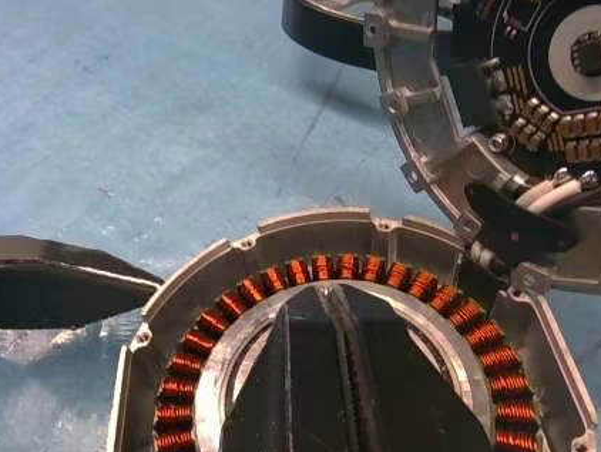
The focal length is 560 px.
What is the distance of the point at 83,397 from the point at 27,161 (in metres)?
0.117

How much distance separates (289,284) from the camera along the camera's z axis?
0.468 feet

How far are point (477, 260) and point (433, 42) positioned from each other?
5.0 centimetres

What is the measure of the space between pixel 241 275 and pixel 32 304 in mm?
59

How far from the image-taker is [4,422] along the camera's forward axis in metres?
0.157

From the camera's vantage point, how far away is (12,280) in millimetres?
141

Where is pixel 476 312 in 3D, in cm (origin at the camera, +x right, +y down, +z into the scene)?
(4.0, 2.0, 13.0)

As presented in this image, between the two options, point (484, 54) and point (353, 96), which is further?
point (353, 96)

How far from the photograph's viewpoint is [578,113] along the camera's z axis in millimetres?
109

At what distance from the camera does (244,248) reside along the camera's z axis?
0.473ft

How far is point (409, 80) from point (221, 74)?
0.142 meters

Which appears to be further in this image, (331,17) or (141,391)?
(331,17)

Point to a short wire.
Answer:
(554,196)

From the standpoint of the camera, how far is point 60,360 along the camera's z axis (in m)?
0.168

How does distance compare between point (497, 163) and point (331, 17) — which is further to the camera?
point (331, 17)

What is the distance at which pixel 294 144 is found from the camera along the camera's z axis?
0.722ft

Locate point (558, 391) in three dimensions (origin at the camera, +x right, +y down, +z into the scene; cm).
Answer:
(5.2, 3.3, 11.5)

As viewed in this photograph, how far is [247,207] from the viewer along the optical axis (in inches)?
7.93
